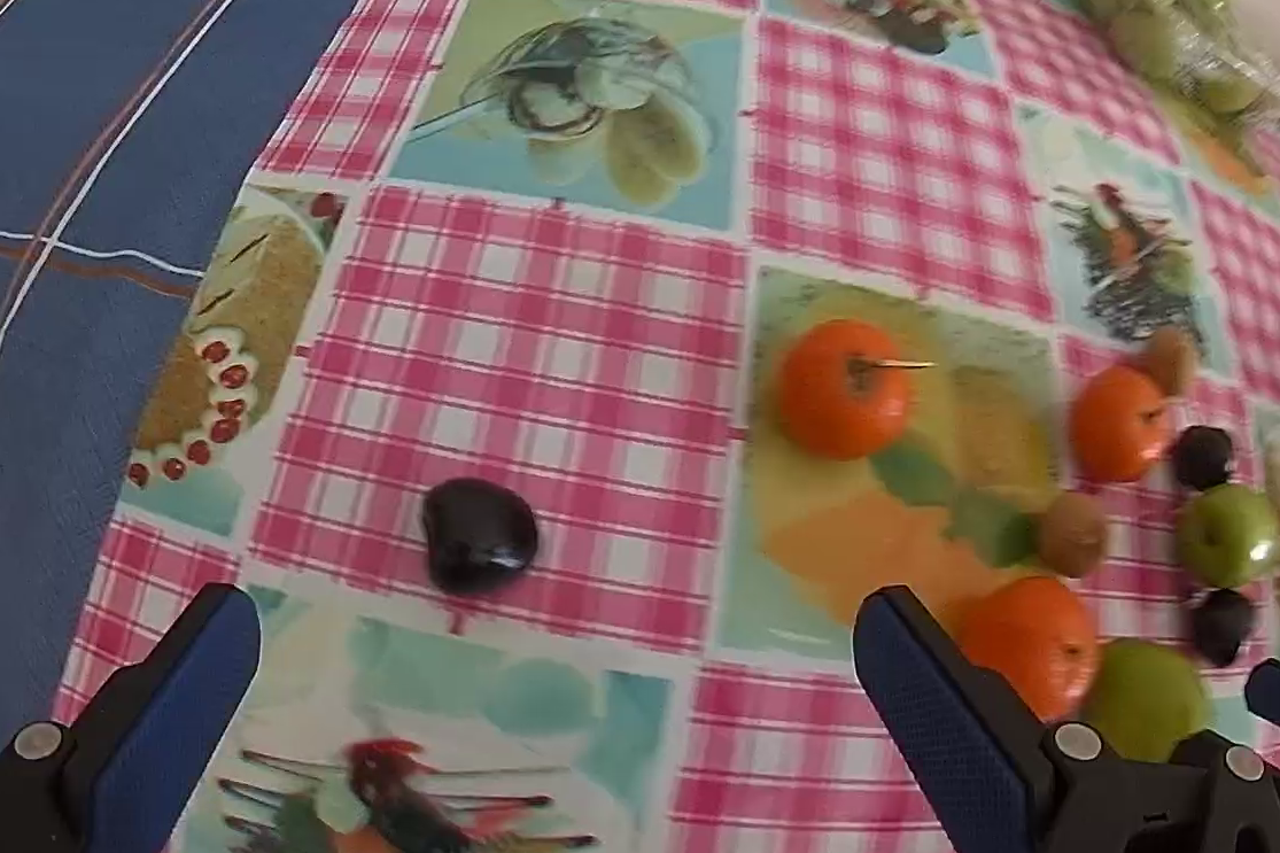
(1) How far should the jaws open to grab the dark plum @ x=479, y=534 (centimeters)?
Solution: 2.6cm
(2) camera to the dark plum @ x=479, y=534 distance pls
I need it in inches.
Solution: 6.3in
